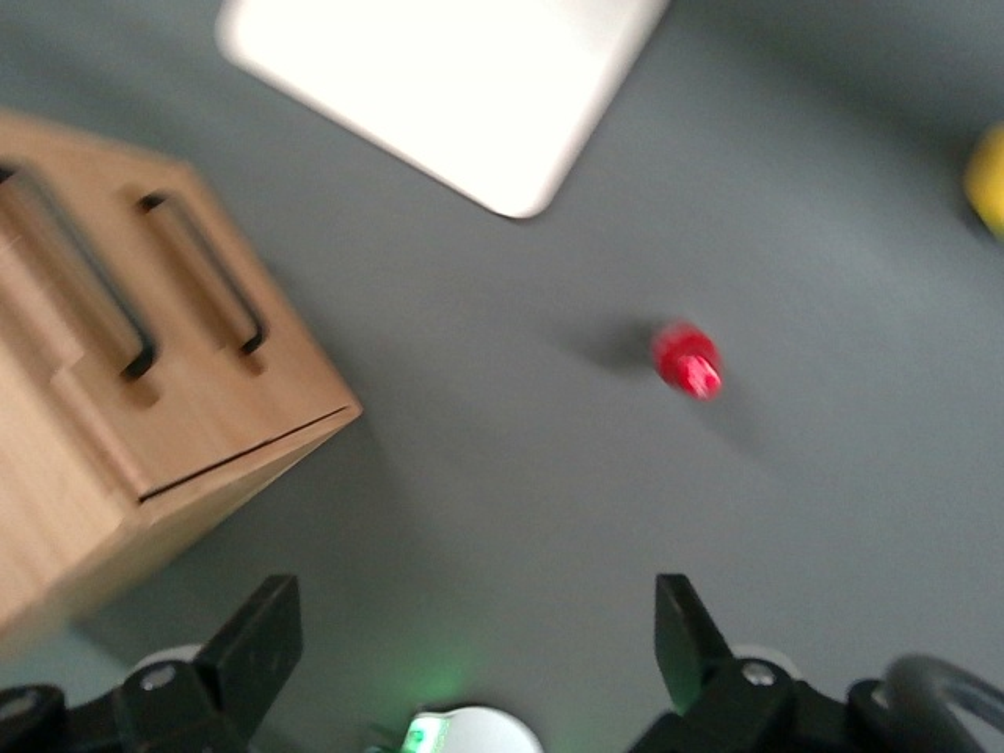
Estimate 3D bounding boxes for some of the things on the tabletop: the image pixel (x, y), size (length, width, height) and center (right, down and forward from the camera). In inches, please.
1. red bottle: [687, 360]; [2.0, 1.8, 5.3]; [6.4, -0.8, 21.1] in

